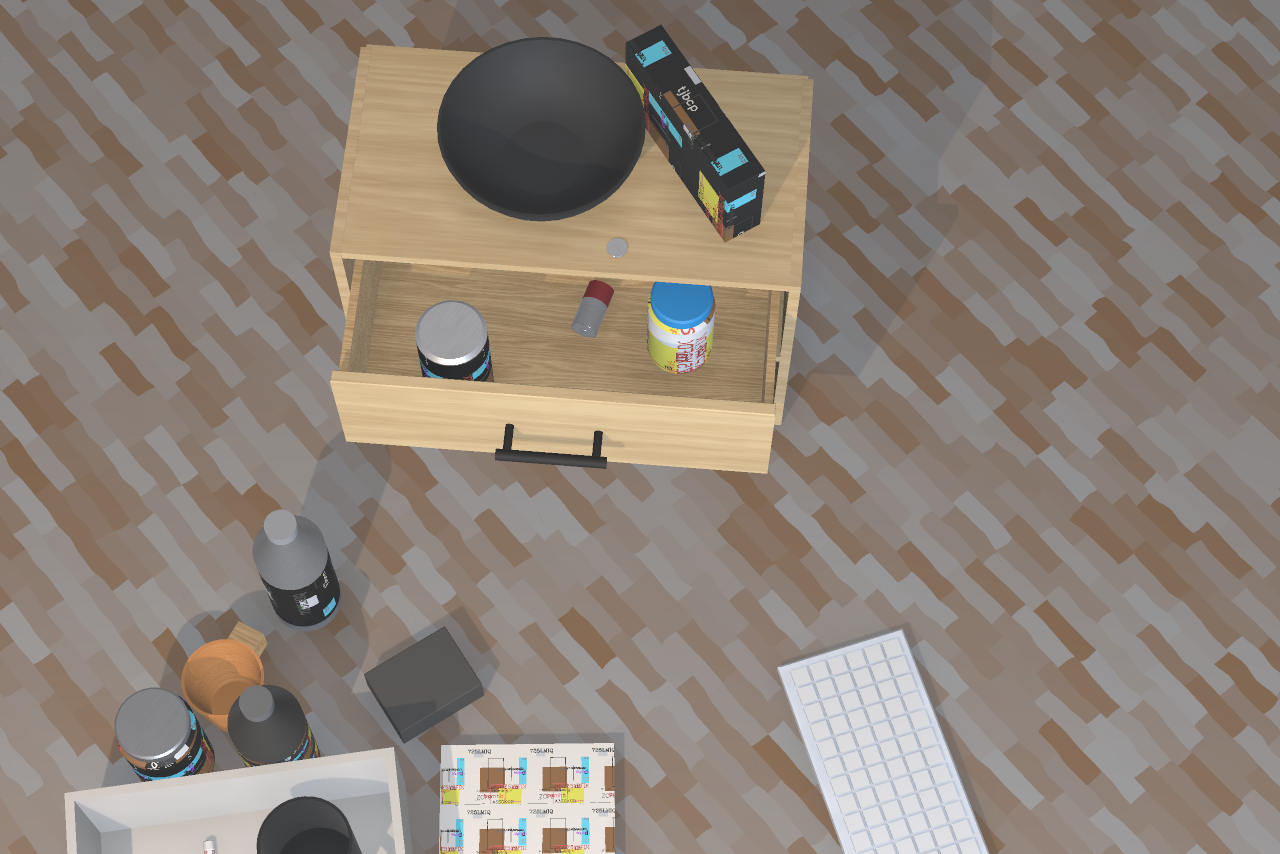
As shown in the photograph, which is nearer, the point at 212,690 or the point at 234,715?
the point at 234,715

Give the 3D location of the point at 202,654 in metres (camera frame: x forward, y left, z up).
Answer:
(2.240, 0.415, -0.216)

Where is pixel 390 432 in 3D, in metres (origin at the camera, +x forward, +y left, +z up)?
(2.213, 0.234, -0.005)

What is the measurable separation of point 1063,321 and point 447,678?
74.8 centimetres

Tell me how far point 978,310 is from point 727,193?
1.619 feet

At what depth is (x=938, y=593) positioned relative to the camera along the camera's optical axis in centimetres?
235.3

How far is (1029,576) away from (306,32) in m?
0.992

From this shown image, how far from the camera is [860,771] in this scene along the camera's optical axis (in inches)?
89.03

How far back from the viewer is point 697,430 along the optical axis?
2151 mm

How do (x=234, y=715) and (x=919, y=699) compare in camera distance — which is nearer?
(x=234, y=715)

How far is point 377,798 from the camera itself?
2263 mm

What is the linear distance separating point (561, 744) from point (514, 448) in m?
0.291

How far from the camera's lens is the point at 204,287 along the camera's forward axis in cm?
248.7

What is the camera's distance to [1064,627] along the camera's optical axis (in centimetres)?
233.9

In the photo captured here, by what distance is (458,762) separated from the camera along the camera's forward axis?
2260mm

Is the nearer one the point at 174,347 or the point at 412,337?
the point at 412,337

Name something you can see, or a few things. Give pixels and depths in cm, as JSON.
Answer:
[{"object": "battery", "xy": [592, 308], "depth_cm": 226.9}]

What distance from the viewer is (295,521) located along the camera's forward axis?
2165 millimetres
